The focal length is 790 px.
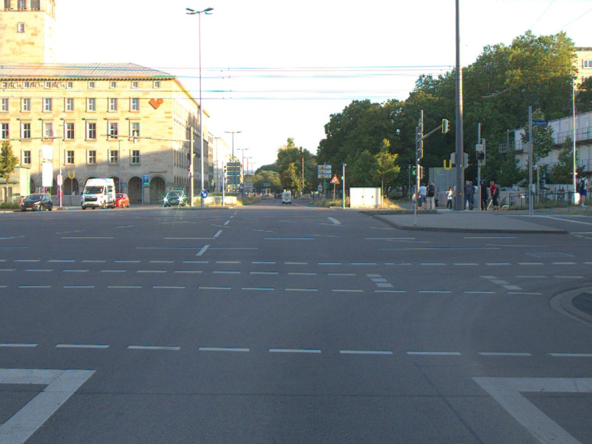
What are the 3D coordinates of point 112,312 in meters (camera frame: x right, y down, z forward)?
(-2.26, 1.07, 9.66)

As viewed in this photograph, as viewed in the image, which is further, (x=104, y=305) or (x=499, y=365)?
(x=104, y=305)

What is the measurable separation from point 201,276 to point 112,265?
2704 millimetres

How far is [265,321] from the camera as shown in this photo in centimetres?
936

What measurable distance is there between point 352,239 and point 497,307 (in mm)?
11687

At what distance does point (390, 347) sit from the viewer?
8.04 meters

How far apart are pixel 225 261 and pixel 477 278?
521cm

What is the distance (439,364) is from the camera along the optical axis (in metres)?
7.22

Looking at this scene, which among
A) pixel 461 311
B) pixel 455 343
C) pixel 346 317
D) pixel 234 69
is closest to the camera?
pixel 455 343

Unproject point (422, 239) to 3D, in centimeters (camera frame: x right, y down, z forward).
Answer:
(353, 47, 2202)

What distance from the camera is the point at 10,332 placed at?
8.46m

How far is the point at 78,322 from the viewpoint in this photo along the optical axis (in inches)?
355

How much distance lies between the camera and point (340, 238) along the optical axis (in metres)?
22.6

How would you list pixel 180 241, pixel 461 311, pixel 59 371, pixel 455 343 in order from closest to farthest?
1. pixel 59 371
2. pixel 455 343
3. pixel 461 311
4. pixel 180 241

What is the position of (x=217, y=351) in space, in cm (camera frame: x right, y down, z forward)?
(-77, 120, 764)

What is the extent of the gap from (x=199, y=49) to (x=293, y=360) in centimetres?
5349

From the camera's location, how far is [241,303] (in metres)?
10.8

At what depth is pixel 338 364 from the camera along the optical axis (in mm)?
7215

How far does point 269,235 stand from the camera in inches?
943

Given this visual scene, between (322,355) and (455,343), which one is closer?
(322,355)

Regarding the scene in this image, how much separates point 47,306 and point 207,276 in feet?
12.4

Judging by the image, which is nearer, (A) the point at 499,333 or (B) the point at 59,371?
(B) the point at 59,371

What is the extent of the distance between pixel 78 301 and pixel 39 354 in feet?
11.5
